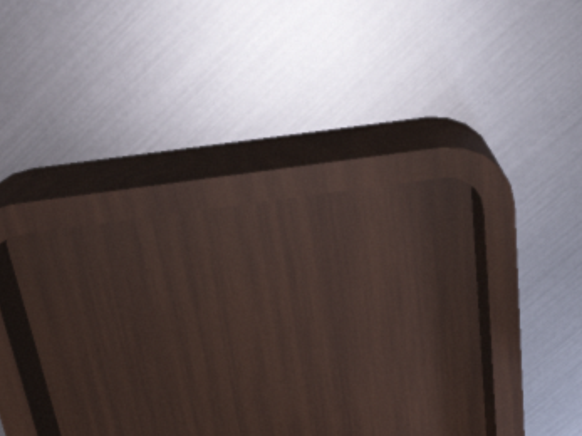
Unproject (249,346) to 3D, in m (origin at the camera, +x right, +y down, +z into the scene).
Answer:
(-0.007, 0.021, 0.158)

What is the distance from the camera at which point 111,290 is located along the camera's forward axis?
0.501 feet

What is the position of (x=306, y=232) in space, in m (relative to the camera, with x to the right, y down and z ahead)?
(0.002, 0.002, 0.149)

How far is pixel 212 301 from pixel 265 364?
1.5 cm

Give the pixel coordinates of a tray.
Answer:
(267, 344)

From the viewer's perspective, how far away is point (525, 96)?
143mm

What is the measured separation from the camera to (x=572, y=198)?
0.497 ft

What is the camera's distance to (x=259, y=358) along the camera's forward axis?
0.159 metres

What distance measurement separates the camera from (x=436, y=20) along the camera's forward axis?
0.138m

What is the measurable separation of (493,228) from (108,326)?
0.063 metres

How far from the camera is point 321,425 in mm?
166

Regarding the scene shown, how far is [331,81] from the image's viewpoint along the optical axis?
0.464 ft

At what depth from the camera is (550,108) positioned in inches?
5.68
